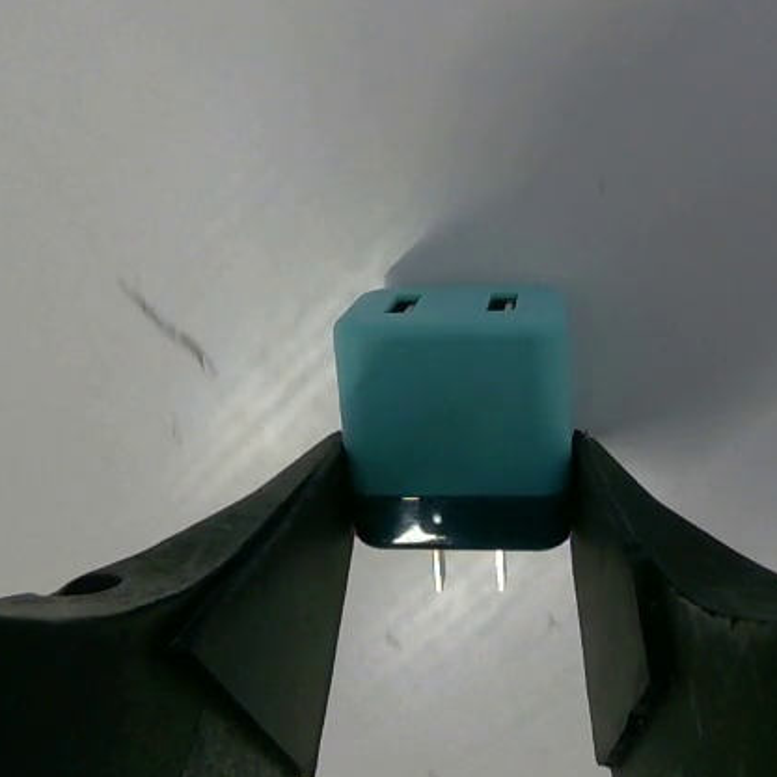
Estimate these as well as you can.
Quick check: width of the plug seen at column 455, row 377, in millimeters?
Roughly 39 mm.
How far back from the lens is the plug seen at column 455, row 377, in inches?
Approximately 4.7 in.
